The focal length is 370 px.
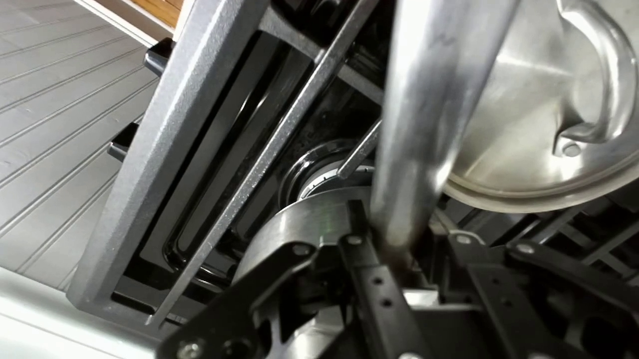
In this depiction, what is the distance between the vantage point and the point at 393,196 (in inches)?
4.98

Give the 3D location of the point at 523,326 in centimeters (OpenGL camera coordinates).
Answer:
(4.3, -3.1, -7.8)

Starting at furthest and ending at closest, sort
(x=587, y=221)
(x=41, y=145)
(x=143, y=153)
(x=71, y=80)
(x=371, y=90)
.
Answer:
1. (x=71, y=80)
2. (x=41, y=145)
3. (x=587, y=221)
4. (x=143, y=153)
5. (x=371, y=90)

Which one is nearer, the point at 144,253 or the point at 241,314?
the point at 241,314

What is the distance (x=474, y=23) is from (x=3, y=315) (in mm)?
495

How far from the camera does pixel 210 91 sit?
0.733 ft

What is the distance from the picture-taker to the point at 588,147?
0.228 metres

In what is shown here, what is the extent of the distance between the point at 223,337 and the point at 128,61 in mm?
969

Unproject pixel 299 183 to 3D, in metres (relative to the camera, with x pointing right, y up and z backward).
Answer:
(-0.020, -0.001, -0.319)

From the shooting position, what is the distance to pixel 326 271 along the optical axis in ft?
0.389

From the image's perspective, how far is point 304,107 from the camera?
223 mm

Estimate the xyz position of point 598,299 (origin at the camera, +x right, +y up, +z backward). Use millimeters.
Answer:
(74, -31, -98)

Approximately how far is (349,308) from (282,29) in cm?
15.7

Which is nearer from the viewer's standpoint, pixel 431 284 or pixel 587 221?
pixel 431 284

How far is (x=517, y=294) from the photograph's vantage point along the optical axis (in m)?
0.092

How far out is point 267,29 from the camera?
0.663 feet

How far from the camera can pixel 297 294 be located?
11.7cm

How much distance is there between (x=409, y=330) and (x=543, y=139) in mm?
195

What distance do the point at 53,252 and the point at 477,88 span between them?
20.82 inches

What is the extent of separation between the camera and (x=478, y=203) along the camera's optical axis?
0.811ft

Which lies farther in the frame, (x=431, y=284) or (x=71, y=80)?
(x=71, y=80)

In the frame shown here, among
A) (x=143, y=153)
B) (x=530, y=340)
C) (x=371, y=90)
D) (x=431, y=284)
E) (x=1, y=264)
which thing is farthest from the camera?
(x=1, y=264)

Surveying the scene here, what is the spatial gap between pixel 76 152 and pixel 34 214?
144 millimetres
